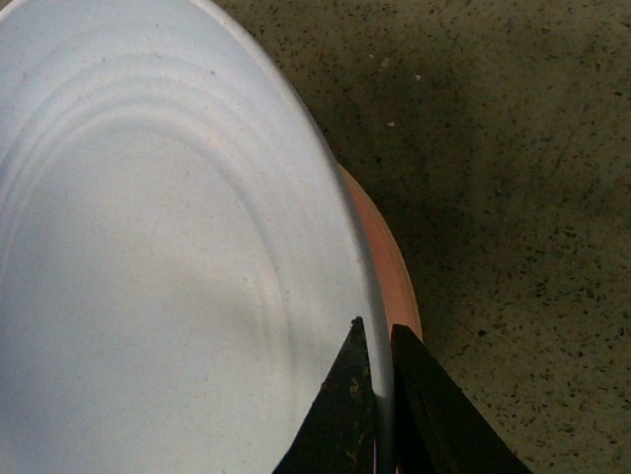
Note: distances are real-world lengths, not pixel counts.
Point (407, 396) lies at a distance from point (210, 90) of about 10 cm.
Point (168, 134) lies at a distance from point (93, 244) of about 5 cm.
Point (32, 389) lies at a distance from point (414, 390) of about 16 cm.
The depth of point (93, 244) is 17 cm.
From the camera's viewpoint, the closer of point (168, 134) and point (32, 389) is point (168, 134).
